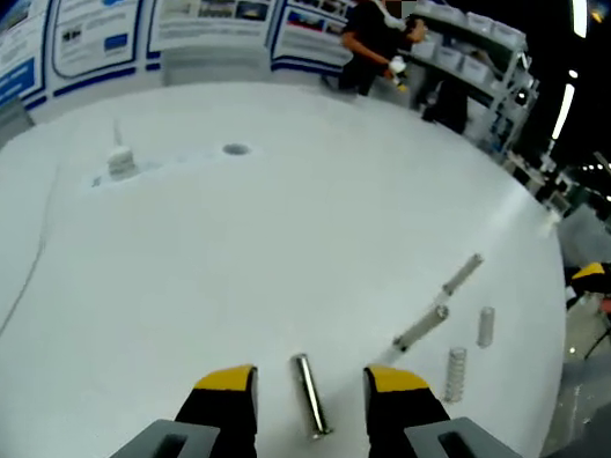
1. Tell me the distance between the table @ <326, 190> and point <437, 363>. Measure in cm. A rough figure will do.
About 24 cm
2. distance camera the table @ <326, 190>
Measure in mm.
About 320 mm
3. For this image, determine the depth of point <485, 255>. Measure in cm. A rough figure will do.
About 32 cm
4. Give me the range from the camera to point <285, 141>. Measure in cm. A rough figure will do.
About 41 cm
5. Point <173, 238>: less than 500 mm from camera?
Yes
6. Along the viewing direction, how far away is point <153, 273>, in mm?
About 172 mm
